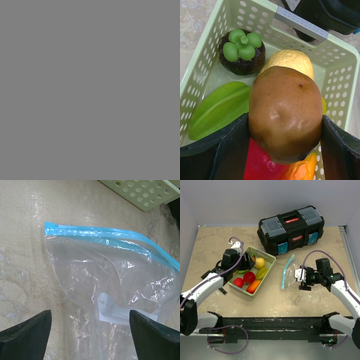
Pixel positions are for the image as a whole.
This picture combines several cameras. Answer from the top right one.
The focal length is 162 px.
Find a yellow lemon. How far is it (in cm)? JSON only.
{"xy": [290, 60], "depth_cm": 22.2}
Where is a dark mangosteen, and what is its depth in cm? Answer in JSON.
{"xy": [241, 52], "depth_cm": 20.0}
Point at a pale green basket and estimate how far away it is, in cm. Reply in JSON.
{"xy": [343, 50], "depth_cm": 24.9}
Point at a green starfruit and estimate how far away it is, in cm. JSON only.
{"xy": [217, 110], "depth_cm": 19.6}
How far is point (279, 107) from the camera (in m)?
0.116
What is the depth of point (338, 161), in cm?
8.3
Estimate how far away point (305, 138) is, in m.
0.115
